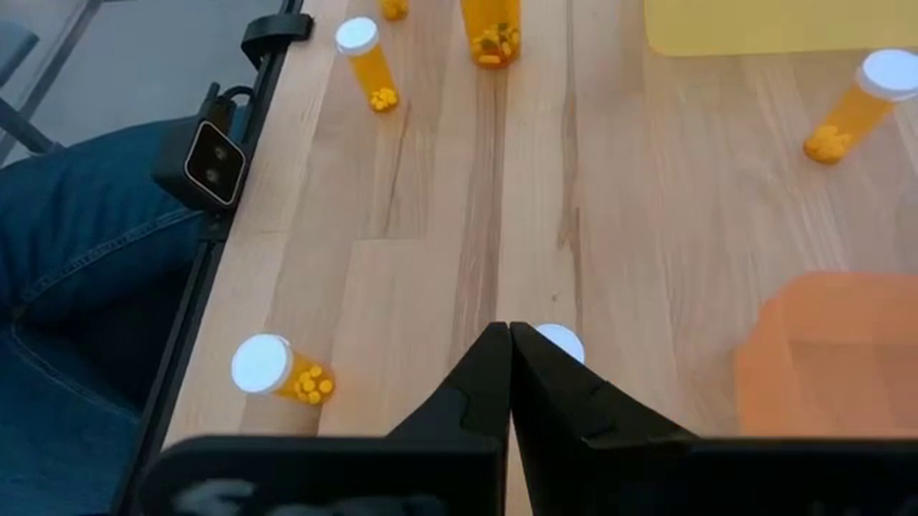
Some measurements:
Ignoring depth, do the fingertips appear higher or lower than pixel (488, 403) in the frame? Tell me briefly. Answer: The fingertips are higher in the frame.
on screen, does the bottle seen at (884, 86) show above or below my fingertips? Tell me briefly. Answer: The bottle seen at (884, 86) appears above the fingertips in the photo.
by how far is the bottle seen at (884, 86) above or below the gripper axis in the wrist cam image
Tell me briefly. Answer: Approximately 5.6 cm up.
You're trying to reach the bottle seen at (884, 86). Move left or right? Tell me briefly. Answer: The bottle seen at (884, 86)? right.
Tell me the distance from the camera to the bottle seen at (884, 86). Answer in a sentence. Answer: It's roughly 22.1 cm from the lens.
